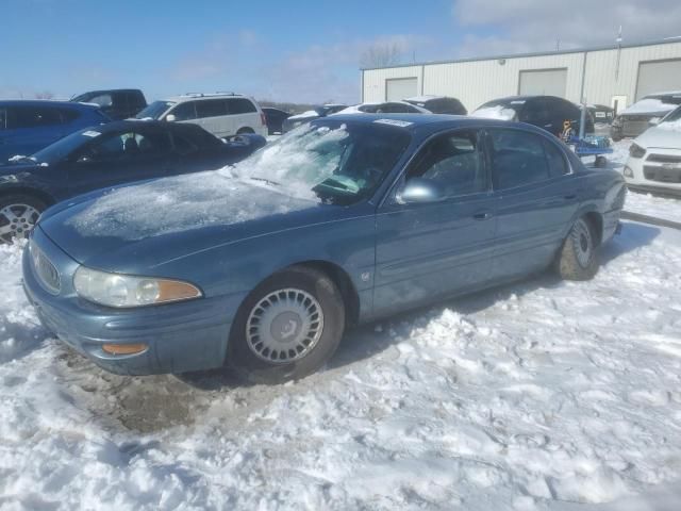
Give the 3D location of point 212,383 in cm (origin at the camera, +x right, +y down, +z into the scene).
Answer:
(-74, 74, 325)

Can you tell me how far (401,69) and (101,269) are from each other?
119ft

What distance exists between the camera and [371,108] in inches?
647

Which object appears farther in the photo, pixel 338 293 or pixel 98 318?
pixel 338 293

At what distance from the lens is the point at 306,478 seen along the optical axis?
7.97 ft

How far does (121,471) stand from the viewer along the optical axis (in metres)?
2.37

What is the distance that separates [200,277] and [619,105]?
2891 centimetres

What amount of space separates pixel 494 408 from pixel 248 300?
4.70 feet

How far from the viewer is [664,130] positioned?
8.87 metres

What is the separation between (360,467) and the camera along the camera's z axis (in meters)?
2.50

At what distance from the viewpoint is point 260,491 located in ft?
7.72

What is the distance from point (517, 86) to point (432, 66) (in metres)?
6.14

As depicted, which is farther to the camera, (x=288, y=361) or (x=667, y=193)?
(x=667, y=193)

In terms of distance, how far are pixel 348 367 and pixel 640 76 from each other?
28.7 meters

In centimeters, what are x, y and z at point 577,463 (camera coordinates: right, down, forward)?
(108, 94, 254)

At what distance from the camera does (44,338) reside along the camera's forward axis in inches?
147

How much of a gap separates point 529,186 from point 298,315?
2229 mm

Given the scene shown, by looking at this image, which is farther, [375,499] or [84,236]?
[84,236]

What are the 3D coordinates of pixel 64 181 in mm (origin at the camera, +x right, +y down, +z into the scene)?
(-2993, -802, 6070)

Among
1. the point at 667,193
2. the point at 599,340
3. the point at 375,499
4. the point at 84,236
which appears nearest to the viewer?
the point at 375,499

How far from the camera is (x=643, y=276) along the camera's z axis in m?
5.04

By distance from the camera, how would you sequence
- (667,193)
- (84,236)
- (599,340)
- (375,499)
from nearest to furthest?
(375,499)
(84,236)
(599,340)
(667,193)

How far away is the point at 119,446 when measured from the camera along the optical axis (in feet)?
8.76
